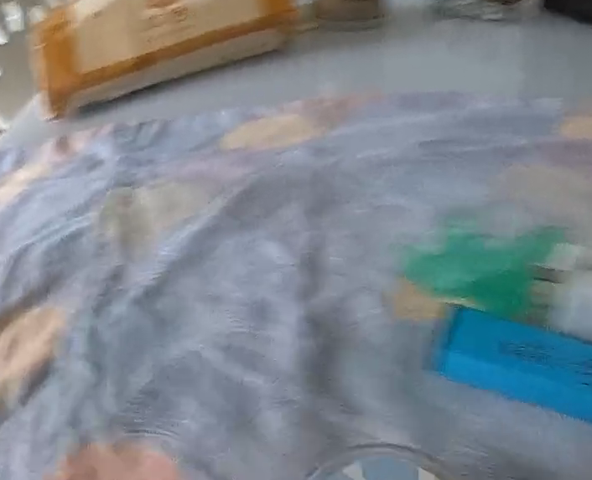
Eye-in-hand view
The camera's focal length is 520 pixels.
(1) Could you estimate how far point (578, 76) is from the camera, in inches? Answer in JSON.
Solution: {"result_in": 14.0}
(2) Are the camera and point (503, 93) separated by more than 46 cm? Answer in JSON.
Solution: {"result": false}
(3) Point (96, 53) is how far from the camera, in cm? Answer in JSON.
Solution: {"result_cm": 32.9}
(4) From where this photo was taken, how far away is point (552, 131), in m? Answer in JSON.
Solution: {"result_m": 0.272}
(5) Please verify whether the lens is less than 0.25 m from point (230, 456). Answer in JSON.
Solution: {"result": true}
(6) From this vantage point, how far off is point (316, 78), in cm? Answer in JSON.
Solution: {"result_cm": 34.0}
